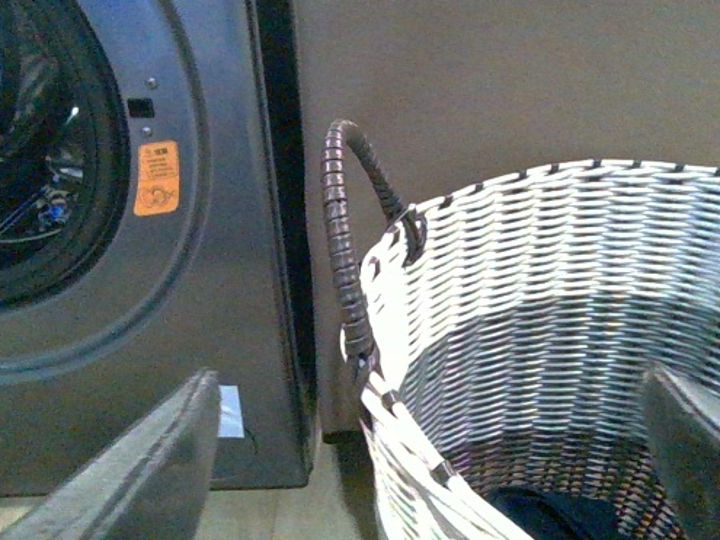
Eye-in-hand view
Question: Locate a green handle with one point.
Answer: can't see any green handle

Question: Where along the depth axis is the dark handle at (348, 236), counting from the camera, in meters?
Answer: 0.220 meters

